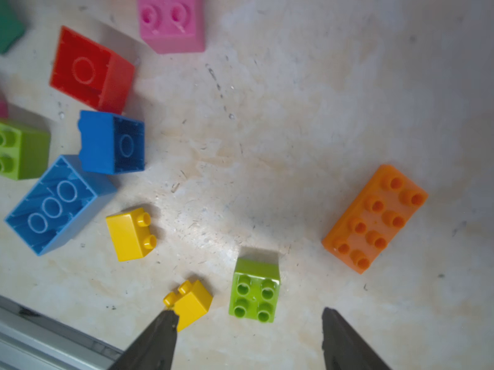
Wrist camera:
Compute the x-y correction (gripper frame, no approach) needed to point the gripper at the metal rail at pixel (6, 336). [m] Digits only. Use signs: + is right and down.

[-0.220, +0.099]

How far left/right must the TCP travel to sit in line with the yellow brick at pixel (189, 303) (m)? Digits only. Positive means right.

-0.044

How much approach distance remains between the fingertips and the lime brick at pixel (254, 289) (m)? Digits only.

0.034

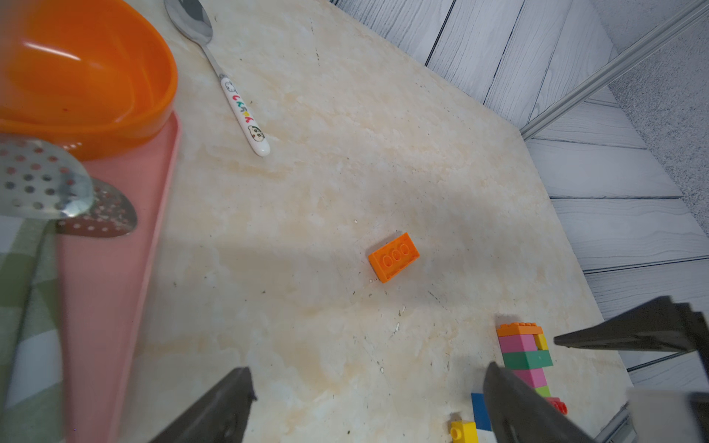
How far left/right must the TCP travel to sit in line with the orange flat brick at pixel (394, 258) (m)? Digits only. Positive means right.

+0.035

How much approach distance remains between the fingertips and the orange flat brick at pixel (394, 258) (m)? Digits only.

0.170

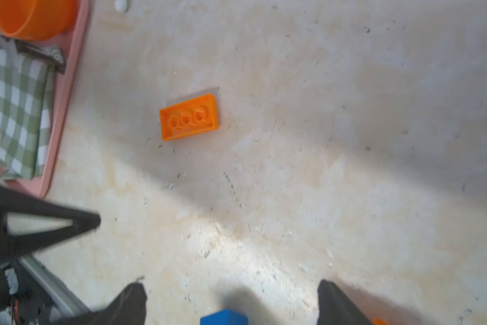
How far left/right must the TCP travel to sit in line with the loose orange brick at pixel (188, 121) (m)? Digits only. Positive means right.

-0.047

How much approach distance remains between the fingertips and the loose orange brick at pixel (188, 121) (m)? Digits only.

0.168

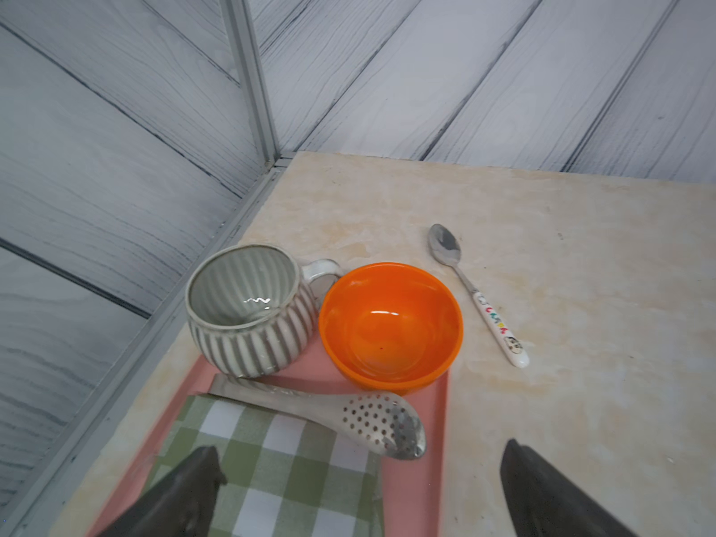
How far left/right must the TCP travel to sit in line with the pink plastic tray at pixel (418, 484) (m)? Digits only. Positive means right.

+0.046

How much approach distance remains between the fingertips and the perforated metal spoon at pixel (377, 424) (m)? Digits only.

0.068

